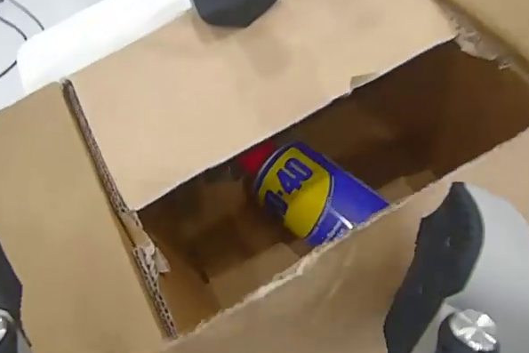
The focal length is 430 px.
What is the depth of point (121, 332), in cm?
20.9
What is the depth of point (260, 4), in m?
0.274
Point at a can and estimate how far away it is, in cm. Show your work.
Pixel: (309, 192)
Opposite edges: (292, 233), (339, 166)
Apparent span = √((339 − 292)² + (233 − 166)²) = 82 px
Physical span ≈ 6.1 cm
Distance = focal length × physical span / apparent span = 430 × 6.1 / 82 = 32.0 cm
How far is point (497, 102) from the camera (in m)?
0.249
